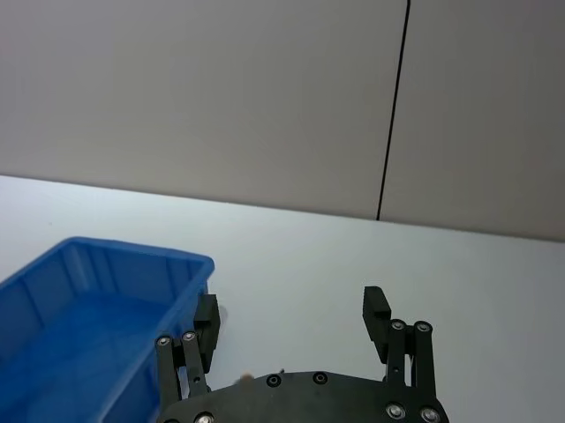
Compute the depth of the spot at <90, 310> in camera coordinates. The picture puts the spot at <90, 310> at a depth of 14.8 in.
Which would the camera see as farther away: the spot at <463, 74> or the spot at <254, 345>? Of the spot at <463, 74> and the spot at <254, 345>, the one sitting further away is the spot at <463, 74>.
what is distance of the spot at <86, 115> to the camera The spot at <86, 115> sits 23.6 in from the camera.
How far do you reckon the spot at <86, 115> is from the spot at <90, 310>? The actual distance between the spot at <86, 115> and the spot at <90, 310> is close to 14.9 in.
Who is nearer to the camera, the spot at <105, 367> or the spot at <554, 206>? Of the spot at <554, 206> and the spot at <105, 367>, the one nearer the lens is the spot at <105, 367>.
Length of the straight line joining the spot at <254, 345> and the spot at <463, 74>? The straight-line distance between the spot at <254, 345> and the spot at <463, 74> is 16.2 in.
Can you tell how far the spot at <391, 340> is from the camera? The distance from the camera to the spot at <391, 340> is 5.4 in.
